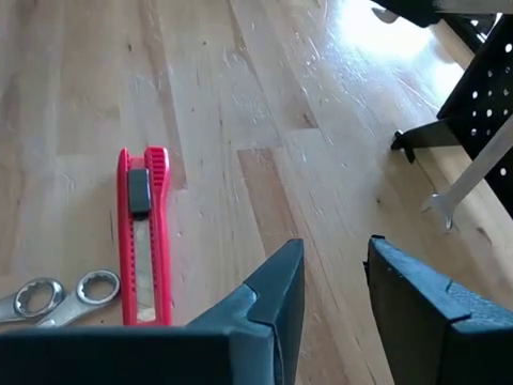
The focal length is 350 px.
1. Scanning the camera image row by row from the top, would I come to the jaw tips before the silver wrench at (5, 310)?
yes
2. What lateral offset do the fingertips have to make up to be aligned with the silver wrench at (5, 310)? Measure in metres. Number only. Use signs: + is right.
-0.17
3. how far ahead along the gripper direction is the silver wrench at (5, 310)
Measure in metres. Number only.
0.05
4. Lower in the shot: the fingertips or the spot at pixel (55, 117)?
the fingertips
